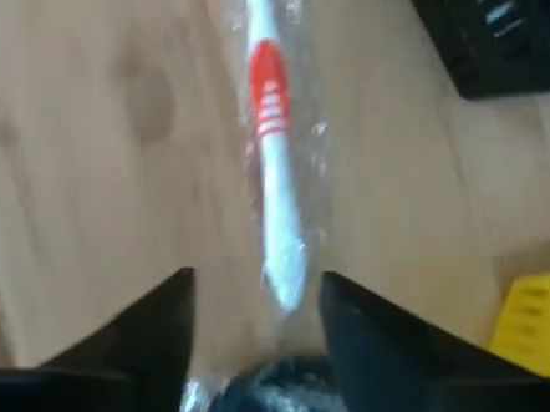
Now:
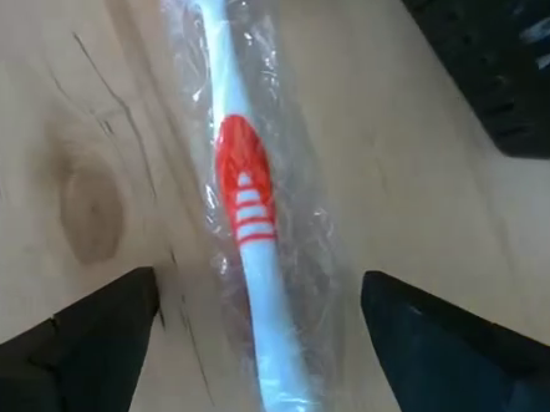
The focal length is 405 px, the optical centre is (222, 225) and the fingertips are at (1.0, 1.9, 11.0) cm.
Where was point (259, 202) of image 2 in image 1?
[278, 104]
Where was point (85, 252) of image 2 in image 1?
[142, 133]
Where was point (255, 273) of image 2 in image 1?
[271, 157]
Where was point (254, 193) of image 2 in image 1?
[275, 98]
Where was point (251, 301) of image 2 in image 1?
[265, 180]
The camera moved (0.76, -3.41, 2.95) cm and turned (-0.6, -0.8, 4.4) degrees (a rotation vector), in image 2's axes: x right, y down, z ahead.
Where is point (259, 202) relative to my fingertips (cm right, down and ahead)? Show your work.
Match in image 1: (278, 104)
Lens distortion: small
With the camera's turn undone = (278, 104) rotated by (0.6, 0.8, -4.4) degrees = (274, 95)
Parallax in y = 95 − 202 = -107 px
Pixels from centre = 95 − 225 = -130 px
Depth = (focal length × move down − pixels from centre × move ahead) ÷ parallax = (405 × (-3.41) − (-130) × 2.95) ÷ (-107) = (-1381.05 − (-383.5)) ÷ (-107) = -997.55 ÷ (-107) = 9.3 cm
Right of the camera = (x − centre x) × depth ÷ focal length = (259 − 222) × 9.3 ÷ 405 = 0.8 cm
Down from the camera = (y − centre y) × depth ÷ focal length = (202 − 225) × 9.3 ÷ 405 = -0.5 cm
From the fingertips = (right, down, depth) − fingertips = (0.8, -0.5, 9.3) − (1.0, 1.9, 11.0) = (-0.2, -2.4, -1.7) cm
Between the fingers? no
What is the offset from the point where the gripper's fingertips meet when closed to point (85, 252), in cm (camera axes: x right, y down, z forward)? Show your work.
Match in image 1: (142, 133)
Lens distortion: small
With the camera's turn undone = (142, 133) rotated by (0.6, 0.8, -4.4) degrees = (141, 135)
Parallax in y = 135 − 252 = -117 px
Pixels from centre = 135 − 225 = -90 px
Depth = (focal length × move down − pixels from centre × move ahead) ÷ parallax = (405 × (-3.41) − (-90) × 2.95) ÷ (-117) = (-1381.05 − (-265.5)) ÷ (-117) = -1115.55 ÷ (-117) = 9.5 cm
Right of the camera = (x − centre x) × depth ÷ focal length = (85 − 222) × 9.5 ÷ 405 = -3.2 cm
Down from the camera = (y − centre y) × depth ÷ focal length = (252 − 225) × 9.5 ÷ 405 = 0.6 cm
From the fingertips = (right, down, depth) − fingertips = (-3.2, 0.6, 9.5) − (1.0, 1.9, 11.0) = (-4.2, -1.3, -1.5) cm
Between the fingers? maybe
